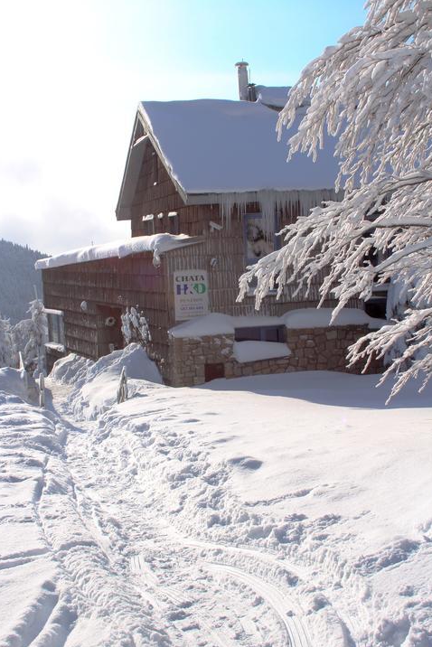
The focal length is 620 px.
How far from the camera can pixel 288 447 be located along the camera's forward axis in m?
7.83

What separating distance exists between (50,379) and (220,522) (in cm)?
1751

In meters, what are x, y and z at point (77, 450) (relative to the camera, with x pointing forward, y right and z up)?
(10.42, -2.33, -2.13)

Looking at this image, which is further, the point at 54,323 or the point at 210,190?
the point at 54,323

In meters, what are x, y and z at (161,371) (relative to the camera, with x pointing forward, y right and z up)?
(15.92, -1.40, -1.24)

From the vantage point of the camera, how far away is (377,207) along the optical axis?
6.50 metres

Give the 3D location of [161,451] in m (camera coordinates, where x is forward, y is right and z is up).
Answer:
(8.85, -0.78, -1.82)

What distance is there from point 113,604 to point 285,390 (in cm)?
969

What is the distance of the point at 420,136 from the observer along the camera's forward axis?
23.8 ft

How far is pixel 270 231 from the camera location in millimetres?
15765

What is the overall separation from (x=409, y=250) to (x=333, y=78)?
191cm

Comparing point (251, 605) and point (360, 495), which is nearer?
point (251, 605)

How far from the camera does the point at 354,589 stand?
448cm

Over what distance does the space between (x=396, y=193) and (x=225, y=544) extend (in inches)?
165

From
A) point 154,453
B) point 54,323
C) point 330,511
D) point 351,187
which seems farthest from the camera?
point 54,323

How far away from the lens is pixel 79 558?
5.36 m

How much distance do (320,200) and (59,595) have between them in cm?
1238

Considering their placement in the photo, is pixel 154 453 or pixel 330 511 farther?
pixel 154 453

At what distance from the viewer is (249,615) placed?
4563 mm

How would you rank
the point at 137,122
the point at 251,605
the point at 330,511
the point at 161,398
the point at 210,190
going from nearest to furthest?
the point at 251,605, the point at 330,511, the point at 161,398, the point at 210,190, the point at 137,122

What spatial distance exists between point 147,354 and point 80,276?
7.28 m

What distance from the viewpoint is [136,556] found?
5786 millimetres

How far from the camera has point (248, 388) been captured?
14.4 metres
